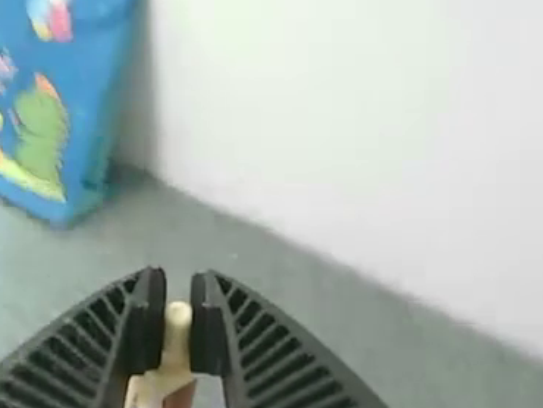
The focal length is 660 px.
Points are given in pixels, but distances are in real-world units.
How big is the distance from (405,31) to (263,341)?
1.468 ft

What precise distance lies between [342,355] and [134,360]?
457 millimetres

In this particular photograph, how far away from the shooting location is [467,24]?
1.603 feet

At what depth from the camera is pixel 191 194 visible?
2.349 feet

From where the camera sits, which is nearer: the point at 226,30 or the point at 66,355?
the point at 66,355

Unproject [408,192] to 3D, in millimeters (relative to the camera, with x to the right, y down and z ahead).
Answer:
(119, -10, 585)

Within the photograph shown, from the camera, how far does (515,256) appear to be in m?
0.56

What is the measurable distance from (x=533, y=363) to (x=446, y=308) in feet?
0.26

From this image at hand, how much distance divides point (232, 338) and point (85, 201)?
23.27 inches

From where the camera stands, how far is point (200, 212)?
2.269 ft

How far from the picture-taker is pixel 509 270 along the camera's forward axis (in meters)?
0.57

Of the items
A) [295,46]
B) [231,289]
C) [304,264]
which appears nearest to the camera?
[231,289]

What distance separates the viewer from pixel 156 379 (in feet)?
0.43

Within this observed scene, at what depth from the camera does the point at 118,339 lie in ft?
0.35

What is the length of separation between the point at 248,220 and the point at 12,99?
281 mm

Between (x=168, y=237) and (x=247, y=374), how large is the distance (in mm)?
564

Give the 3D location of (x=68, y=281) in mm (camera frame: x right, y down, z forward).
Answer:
(-186, 70, 600)

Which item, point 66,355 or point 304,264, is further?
point 304,264

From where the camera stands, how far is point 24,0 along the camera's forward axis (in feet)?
2.20

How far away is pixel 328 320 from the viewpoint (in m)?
0.59

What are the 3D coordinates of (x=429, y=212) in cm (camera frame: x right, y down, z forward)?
(13.6, 0.7, 58.4)

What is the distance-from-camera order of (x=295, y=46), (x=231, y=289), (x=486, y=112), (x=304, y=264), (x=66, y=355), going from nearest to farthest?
(x=66, y=355) → (x=231, y=289) → (x=486, y=112) → (x=295, y=46) → (x=304, y=264)

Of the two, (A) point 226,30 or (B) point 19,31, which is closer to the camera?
(A) point 226,30
